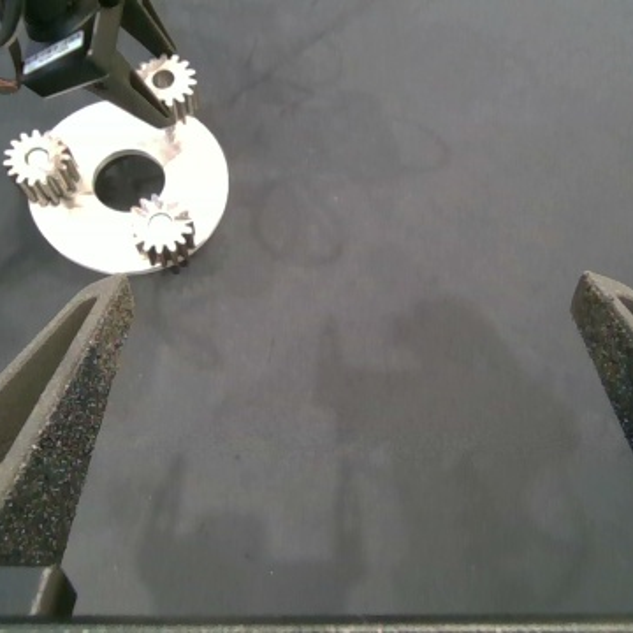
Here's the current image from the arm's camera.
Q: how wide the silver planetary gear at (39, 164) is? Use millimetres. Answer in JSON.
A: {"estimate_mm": 41}
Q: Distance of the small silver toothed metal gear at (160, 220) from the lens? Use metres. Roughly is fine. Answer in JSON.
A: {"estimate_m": 0.38}
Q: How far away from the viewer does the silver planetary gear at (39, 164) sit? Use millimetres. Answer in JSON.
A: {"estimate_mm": 380}
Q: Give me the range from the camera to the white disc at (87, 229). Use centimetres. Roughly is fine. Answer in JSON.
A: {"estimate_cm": 39}
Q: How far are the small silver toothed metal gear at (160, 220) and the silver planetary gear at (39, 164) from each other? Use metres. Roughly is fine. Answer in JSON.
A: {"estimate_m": 0.09}
